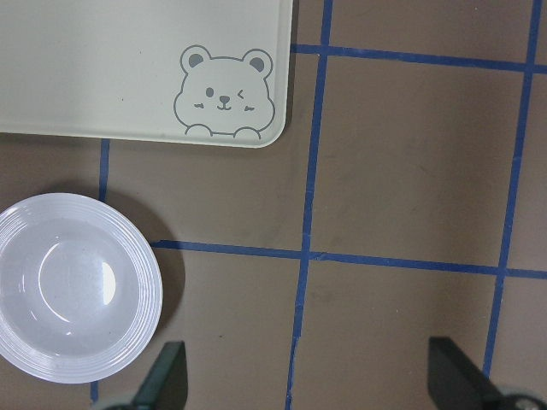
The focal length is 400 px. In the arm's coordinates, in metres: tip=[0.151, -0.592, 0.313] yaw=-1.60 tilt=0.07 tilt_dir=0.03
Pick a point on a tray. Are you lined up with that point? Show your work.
Tray: at (128, 60)
Spot straight below the gripper: (287, 243)
Gap right in the picture ≈ -0.175 m
Gap up in the picture ≈ 0.215 m
Picture right, in the arm's axes = (cos(yaw), sin(yaw)) = (cos(-1.60), sin(-1.60)) = (-0.029, -1.000)
Picture up, in the arm's axes = (-sin(yaw), cos(yaw)) = (1.000, -0.029)
Move = gap right × picture right + gap up × picture up = -0.175 × (-0.029, -1.000) + 0.215 × (1.000, -0.029) = (0.220, 0.169) m
New position = tip + move = (0.151, -0.592) + (0.220, 0.169) = (0.371, -0.423) m
Length of the move = √(0.220² + 0.169²) = 0.277 m
Lined up (within 0.02 m)? 0.277 ≥ 0.02, so no
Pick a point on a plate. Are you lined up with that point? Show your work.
Plate: at (77, 299)
Spot straight below the gripper: (287, 243)
Gap right in the picture ≈ -0.252 m
Gap up in the picture ≈ -0.061 m
Picture right, in the arm's axes = (cos(yaw), sin(yaw)) = (cos(-1.60), sin(-1.60)) = (-0.029, -1.000)
Picture up, in the arm's axes = (-sin(yaw), cos(yaw)) = (1.000, -0.029)
Move = gap right × picture right + gap up × picture up = -0.252 × (-0.029, -1.000) + (-0.061) × (1.000, -0.029) = (-0.054, 0.254) m
New position = tip + move = (0.151, -0.592) + (-0.054, 0.254) = (0.097, -0.338) m
Length of the move = √((-0.054)² + 0.254²) = 0.260 m
Lined up (within 0.02 m)? 0.260 ≥ 0.02, so no
